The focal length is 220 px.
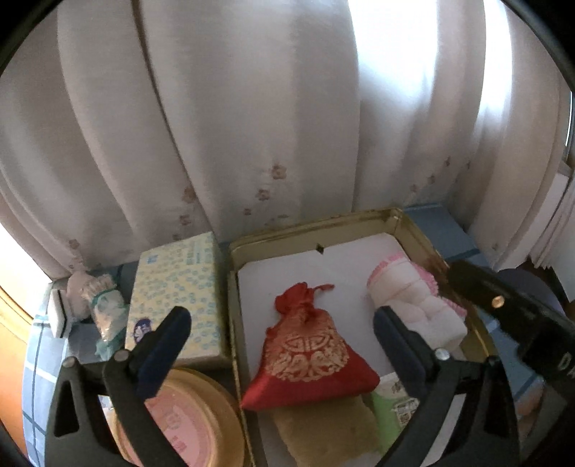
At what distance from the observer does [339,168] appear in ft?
0.743

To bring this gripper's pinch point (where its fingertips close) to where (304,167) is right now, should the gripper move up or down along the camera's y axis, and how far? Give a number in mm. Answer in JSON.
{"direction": "up", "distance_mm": 117}

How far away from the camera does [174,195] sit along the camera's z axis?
217 millimetres

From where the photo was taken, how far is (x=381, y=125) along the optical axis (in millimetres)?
195

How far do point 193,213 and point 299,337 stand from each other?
0.190 meters

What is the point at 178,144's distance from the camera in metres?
0.179

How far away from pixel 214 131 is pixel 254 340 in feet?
0.635

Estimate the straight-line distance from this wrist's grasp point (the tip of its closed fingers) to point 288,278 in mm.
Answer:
97

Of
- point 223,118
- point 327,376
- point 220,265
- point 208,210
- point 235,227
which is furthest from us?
point 235,227

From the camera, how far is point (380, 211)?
0.232m

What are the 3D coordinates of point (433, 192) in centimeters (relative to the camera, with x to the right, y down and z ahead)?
(23.8, -8.2, 27.7)

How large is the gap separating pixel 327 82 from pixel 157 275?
0.233 meters

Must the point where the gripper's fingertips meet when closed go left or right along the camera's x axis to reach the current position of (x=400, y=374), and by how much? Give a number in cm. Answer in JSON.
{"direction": "right", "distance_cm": 5.0}

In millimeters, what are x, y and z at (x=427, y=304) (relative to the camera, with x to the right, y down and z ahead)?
(116, 47, 142)

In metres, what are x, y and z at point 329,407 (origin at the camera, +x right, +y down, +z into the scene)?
(0.030, 0.102, 0.108)

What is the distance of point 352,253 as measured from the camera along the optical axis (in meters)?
0.240

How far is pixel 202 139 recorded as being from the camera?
0.592 feet

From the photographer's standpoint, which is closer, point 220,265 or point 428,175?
point 220,265

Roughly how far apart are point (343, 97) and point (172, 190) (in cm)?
19.6

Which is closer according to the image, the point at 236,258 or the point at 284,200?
the point at 236,258

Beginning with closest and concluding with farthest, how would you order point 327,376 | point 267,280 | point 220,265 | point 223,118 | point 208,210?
point 327,376
point 223,118
point 220,265
point 267,280
point 208,210

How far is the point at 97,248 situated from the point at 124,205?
11.8 centimetres

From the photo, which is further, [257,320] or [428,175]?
[428,175]

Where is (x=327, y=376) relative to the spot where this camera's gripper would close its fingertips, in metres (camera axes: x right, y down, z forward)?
(0.027, 0.040, -0.023)

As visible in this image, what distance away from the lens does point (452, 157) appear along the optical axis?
0.222m

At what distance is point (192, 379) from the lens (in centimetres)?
12.9

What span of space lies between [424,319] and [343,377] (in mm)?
80
